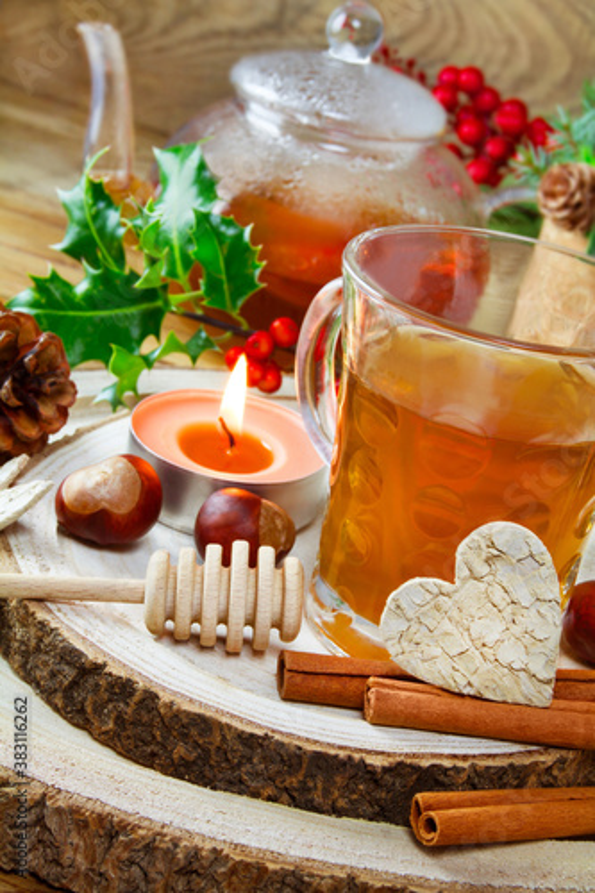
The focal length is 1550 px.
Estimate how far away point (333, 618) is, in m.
0.414
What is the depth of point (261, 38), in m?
0.832
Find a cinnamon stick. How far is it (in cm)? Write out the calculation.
Position in the image: (329, 677)
Opposite edges: (277, 677), (411, 677)
Size in the image = 411 - 277 = 134 px
Real size ≈ 3.3 cm
Depth = focal length * real size / size in the image = 1550 * 3.3 / 134 = 38.2 cm
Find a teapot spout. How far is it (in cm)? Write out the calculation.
Position in the image: (108, 104)
Opposite edges: (100, 24), (118, 188)
Size in the image = sqrt((118 - 100)^2 + (188 - 24)^2) = 165 px
Real size ≈ 7.7 cm
Depth = focal length * real size / size in the image = 1550 * 7.7 / 165 = 72.3 cm
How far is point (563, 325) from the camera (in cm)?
45.8
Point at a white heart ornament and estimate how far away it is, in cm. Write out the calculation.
Position in the image: (483, 620)
Opposite edges: (404, 668), (554, 572)
Size in the image = sqrt((554 - 404)^2 + (668 - 572)^2) = 178 px
Real size ≈ 4.4 cm
Depth = focal length * real size / size in the image = 1550 * 4.4 / 178 = 38.3 cm
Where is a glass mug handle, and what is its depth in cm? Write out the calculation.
Position in the image: (320, 367)
Opposite edges: (324, 286), (326, 461)
Size in the image = sqrt((326 - 324)^2 + (461 - 286)^2) = 175 px
Real size ≈ 5.0 cm
Depth = focal length * real size / size in the image = 1550 * 5.0 / 175 = 44.3 cm
